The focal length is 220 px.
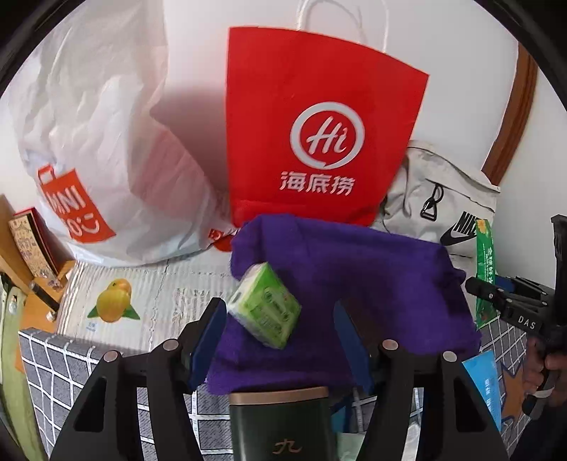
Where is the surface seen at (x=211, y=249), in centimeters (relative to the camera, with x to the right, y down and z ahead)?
(-9.5, 0.5, 29.4)

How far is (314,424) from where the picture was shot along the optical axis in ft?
0.403

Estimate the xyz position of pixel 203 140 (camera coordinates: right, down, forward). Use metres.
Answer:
(-0.119, -0.164, 0.296)

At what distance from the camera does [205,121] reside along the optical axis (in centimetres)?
27.9

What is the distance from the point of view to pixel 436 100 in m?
0.281

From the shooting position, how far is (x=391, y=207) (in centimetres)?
34.3

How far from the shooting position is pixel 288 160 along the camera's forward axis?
0.242 m

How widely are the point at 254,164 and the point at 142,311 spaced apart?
22.5cm

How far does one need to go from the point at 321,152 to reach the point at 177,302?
0.247 metres

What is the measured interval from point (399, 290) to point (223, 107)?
1.233 feet

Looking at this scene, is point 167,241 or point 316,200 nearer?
point 167,241

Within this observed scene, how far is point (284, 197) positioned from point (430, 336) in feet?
0.939

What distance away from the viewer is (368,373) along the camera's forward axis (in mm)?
65

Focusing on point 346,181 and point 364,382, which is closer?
point 364,382

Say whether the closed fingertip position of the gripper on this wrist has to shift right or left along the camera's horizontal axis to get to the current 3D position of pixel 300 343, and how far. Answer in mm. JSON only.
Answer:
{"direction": "right", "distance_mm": 22}

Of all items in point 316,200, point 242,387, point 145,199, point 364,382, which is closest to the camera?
point 364,382

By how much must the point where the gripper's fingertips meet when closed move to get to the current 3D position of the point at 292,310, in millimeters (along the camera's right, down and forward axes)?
(13, 31, 88)

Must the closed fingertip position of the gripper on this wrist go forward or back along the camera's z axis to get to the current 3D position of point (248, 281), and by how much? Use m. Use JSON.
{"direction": "forward", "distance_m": 0.059}

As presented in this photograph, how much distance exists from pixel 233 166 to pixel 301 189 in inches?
3.57

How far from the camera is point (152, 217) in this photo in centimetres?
19.1

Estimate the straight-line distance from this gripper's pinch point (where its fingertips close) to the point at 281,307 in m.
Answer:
0.080

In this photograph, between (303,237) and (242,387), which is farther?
(303,237)

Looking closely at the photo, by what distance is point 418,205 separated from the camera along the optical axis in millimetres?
304

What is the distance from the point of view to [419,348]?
0.222 metres

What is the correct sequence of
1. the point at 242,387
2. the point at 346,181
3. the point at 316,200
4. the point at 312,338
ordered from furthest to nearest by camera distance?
the point at 316,200 → the point at 346,181 → the point at 312,338 → the point at 242,387

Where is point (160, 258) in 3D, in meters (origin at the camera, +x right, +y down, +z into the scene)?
(-0.149, 0.015, 0.245)

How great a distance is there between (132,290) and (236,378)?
18.5cm
